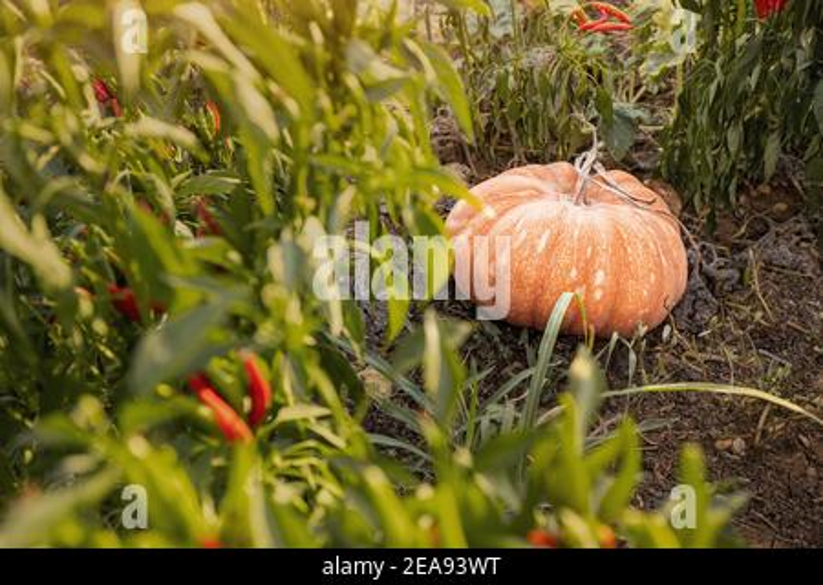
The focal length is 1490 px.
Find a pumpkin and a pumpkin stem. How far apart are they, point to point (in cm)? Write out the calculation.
Pumpkin: at (571, 247), depth ~ 202.7 cm
Pumpkin stem: at (586, 170), depth ~ 209.4 cm
Gap in the image plane ~ 11.3 cm
Depth gap = 209.4 - 202.7 = 6.7 cm
Distance = sqrt(gap in the image plane**2 + depth gap**2) = sqrt(11.3**2 + 6.7**2) = 13.1 cm
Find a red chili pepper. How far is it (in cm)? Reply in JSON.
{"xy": [256, 390], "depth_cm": 127.7}
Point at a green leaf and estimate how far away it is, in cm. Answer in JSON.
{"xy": [180, 346], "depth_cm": 116.6}
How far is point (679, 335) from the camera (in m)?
2.083
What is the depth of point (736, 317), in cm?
213.6
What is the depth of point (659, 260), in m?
2.042
